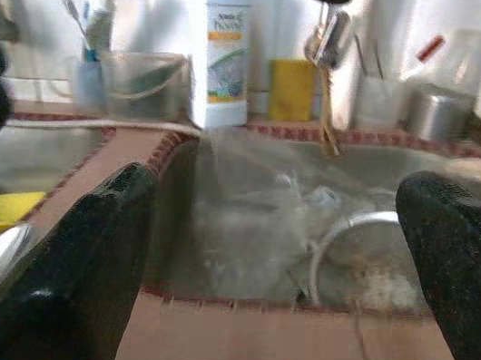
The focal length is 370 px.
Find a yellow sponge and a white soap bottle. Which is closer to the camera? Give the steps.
Yellow sponge: pixel (292, 74), depth ≈ 53.9 cm
White soap bottle: pixel (220, 14), depth ≈ 44.9 cm
Compare the depths: 44.9 < 53.9
Closer to the camera: white soap bottle
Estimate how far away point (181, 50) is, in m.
0.56
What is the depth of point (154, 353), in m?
0.19
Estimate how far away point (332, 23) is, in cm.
46.1
